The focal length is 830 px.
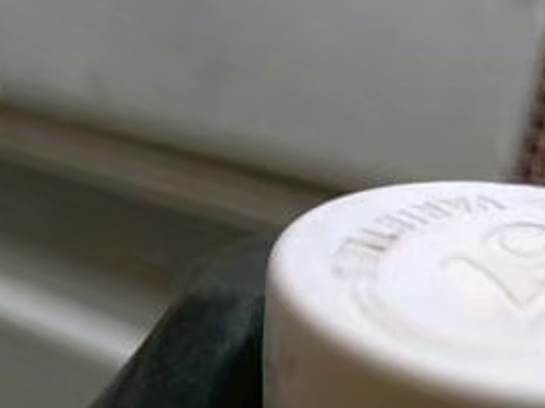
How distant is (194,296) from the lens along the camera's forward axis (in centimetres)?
7.5

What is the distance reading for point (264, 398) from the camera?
66 millimetres

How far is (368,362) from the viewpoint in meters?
0.055

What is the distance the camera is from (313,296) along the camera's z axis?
0.195ft

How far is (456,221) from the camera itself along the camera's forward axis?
70mm

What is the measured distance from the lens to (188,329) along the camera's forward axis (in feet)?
0.230

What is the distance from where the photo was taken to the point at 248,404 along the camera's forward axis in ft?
0.216

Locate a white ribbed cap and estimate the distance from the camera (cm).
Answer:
(525, 329), 5.8 cm
